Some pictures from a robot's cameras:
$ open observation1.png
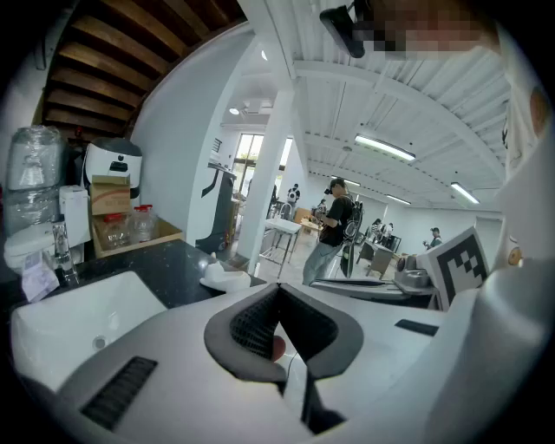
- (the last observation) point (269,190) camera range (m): 1.6
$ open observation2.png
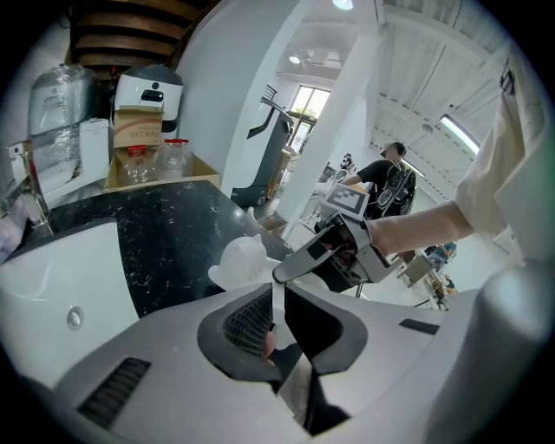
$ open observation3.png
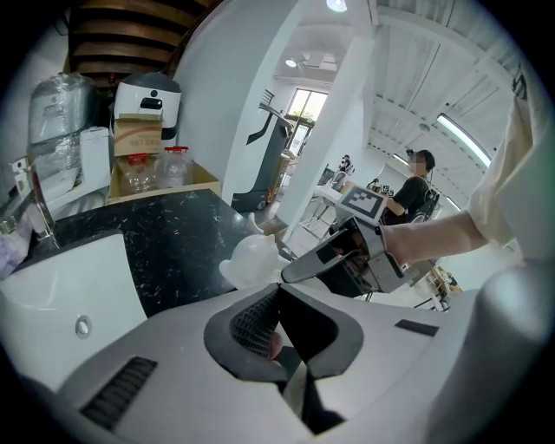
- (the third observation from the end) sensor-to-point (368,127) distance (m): 1.9
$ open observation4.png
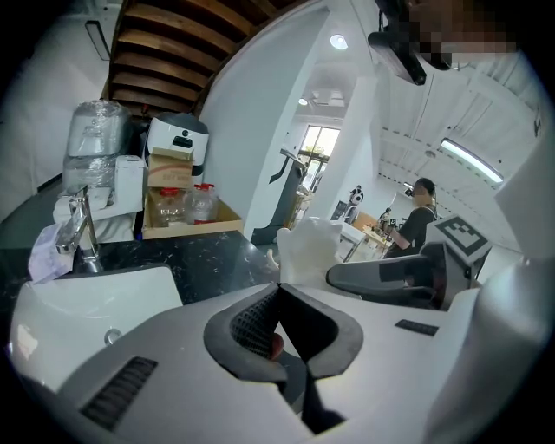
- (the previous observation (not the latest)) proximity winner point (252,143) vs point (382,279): point (382,279)
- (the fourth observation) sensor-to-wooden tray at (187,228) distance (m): 0.6
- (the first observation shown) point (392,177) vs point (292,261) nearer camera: point (292,261)
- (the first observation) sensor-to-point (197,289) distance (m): 0.3
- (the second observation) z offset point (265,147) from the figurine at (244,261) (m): 0.9
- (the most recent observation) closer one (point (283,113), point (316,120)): point (283,113)
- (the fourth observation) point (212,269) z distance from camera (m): 0.3
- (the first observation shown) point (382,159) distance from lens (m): 2.5
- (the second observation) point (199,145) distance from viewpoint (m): 0.8
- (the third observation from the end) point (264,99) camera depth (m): 0.8
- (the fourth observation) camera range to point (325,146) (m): 5.5
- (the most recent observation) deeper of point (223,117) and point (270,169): point (223,117)
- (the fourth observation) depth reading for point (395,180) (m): 3.9
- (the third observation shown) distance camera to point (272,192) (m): 1.6
